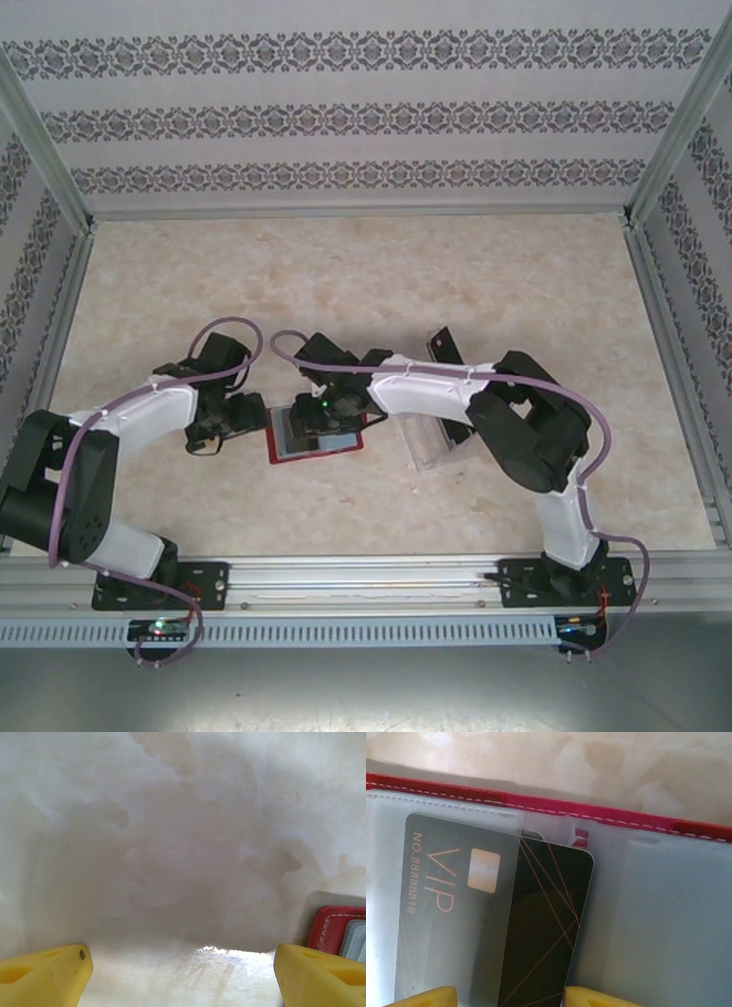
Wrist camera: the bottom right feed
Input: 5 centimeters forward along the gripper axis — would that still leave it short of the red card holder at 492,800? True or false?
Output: false
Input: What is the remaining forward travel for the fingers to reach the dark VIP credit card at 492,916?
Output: about 1.4 centimeters
